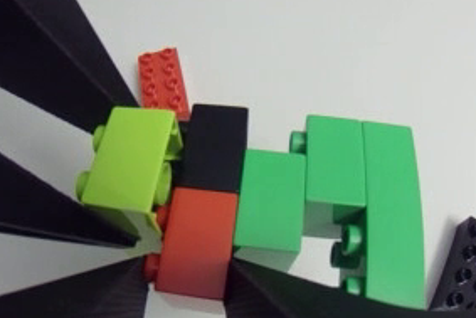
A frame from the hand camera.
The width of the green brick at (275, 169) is 1.8cm.
